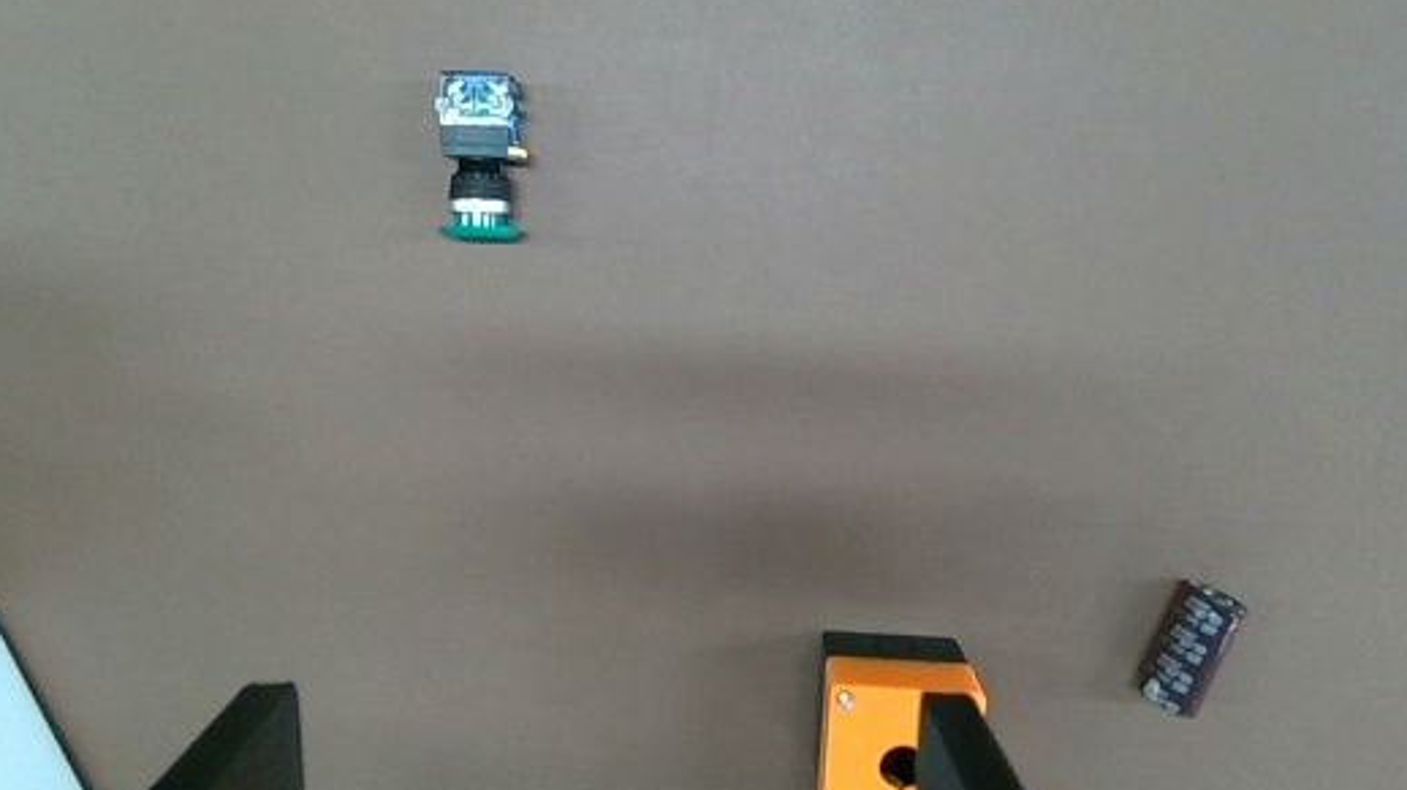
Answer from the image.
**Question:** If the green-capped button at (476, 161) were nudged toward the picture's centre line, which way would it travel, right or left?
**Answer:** Right.

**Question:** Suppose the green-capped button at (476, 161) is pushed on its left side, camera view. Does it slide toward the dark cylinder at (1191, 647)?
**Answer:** Yes.

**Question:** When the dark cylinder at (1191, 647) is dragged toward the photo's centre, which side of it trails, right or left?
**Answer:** Right.

